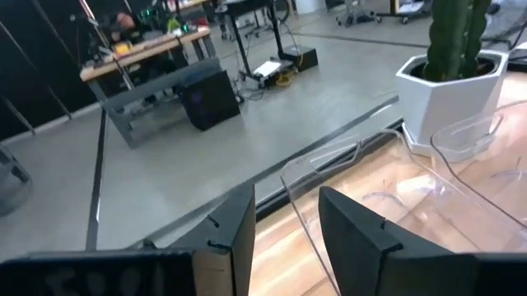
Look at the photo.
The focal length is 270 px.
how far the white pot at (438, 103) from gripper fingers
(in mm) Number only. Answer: 366
